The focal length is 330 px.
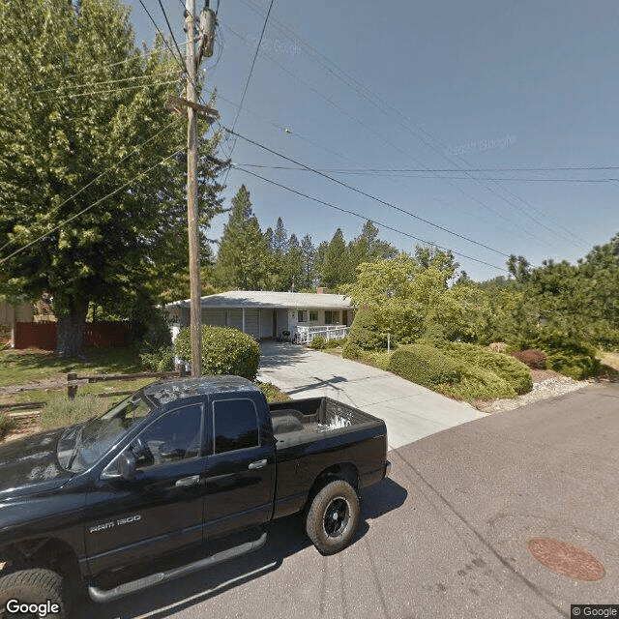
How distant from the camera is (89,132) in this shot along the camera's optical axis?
1082 cm

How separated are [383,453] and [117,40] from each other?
16020 millimetres

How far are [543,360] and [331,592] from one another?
665 inches

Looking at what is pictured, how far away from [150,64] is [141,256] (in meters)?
7.46

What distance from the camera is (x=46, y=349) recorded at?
1653 cm

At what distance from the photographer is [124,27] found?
12578 millimetres

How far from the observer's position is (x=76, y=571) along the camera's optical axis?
2734mm

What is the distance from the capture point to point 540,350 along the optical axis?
16.4 metres

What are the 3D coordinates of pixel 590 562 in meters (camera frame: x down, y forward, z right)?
(2.82, 3.62, 3.13)

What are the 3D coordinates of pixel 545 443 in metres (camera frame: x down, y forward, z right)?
(2.96, 7.20, 5.23)

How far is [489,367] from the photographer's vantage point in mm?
12773

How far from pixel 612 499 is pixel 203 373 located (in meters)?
8.31

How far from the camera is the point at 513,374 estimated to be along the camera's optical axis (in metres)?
11.9

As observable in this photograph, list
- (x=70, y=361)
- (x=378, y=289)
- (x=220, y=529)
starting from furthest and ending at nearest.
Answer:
(x=378, y=289) → (x=70, y=361) → (x=220, y=529)

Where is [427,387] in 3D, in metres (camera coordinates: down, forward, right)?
(2.76, 11.55, 4.20)

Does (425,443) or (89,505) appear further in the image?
(425,443)

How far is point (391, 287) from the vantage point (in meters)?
18.3

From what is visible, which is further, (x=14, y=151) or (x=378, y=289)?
(x=378, y=289)

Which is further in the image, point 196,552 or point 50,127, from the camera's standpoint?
point 50,127

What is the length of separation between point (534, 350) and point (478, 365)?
17.3ft

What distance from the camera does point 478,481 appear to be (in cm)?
544

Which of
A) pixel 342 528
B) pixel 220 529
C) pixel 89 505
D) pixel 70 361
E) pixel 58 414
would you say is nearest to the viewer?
pixel 89 505

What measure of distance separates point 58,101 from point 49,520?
43.8 ft
